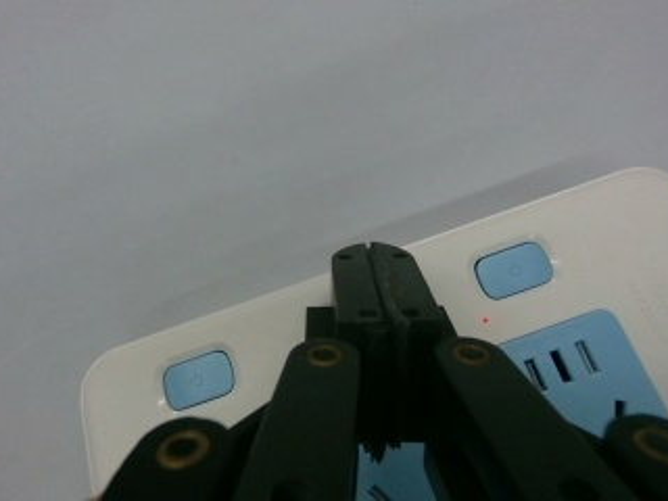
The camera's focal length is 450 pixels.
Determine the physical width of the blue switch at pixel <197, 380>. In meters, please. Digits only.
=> 0.011
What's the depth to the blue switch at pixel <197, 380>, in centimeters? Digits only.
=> 11.4
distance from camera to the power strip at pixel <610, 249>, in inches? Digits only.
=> 4.4
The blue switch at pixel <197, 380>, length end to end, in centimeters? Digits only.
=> 1.7
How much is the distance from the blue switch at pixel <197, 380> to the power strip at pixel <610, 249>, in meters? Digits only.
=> 0.108
